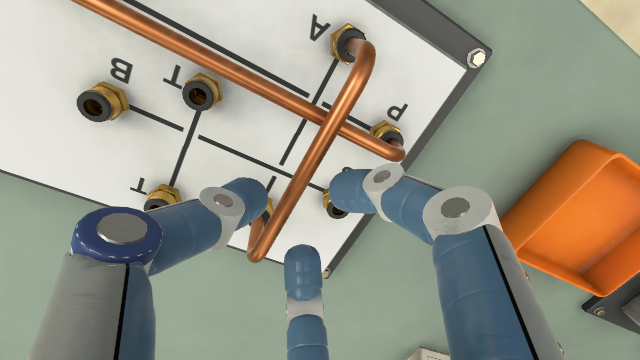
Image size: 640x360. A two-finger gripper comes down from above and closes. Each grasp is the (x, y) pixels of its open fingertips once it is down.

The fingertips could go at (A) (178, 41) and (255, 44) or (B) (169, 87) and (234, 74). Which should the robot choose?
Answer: B

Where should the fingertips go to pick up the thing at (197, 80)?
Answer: [[179, 57], [230, 119]]

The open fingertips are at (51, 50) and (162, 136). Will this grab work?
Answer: Yes

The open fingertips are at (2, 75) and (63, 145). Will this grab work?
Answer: No

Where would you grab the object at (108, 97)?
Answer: [[82, 63], [134, 134]]

